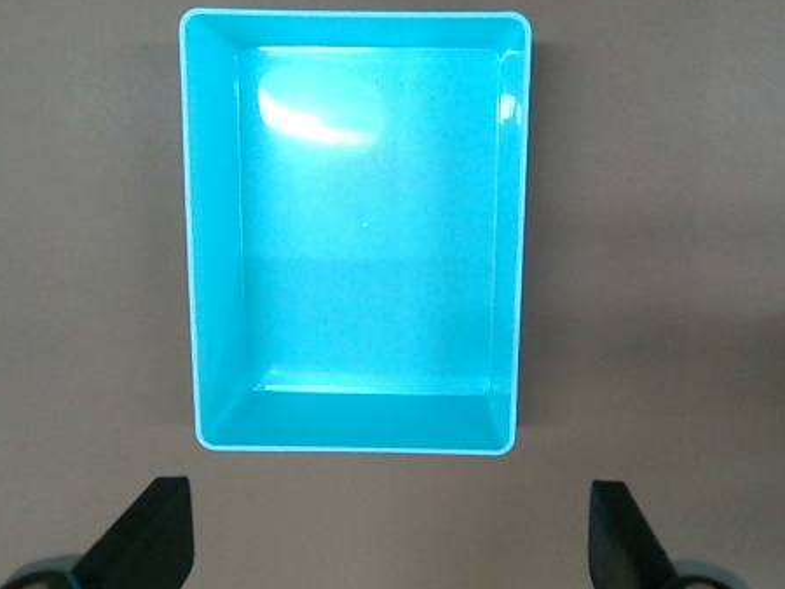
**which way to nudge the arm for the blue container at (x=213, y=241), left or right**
left

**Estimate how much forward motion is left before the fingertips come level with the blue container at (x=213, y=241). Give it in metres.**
0.364 m

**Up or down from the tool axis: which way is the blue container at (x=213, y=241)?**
up

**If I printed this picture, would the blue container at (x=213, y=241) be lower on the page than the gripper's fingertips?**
no

